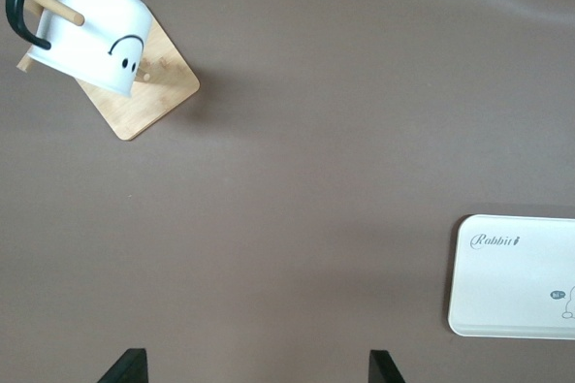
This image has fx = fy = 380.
Prompt: Work out how far left or right the handle at (15, 22) is from the claw. Give it in millimetres.
Response: left: 204 millimetres

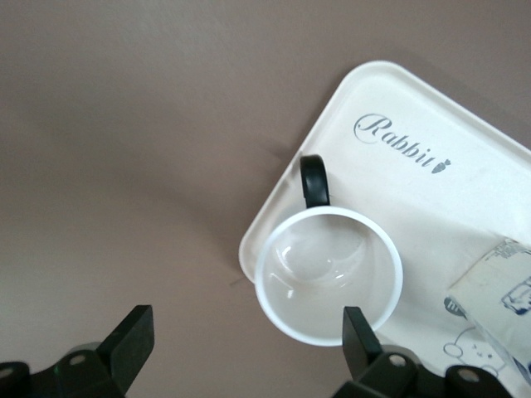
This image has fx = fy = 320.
Prompt: Work out how far left or right the tray at (413, 161) is from the claw. Give it in millimetres.
Response: right: 135 millimetres

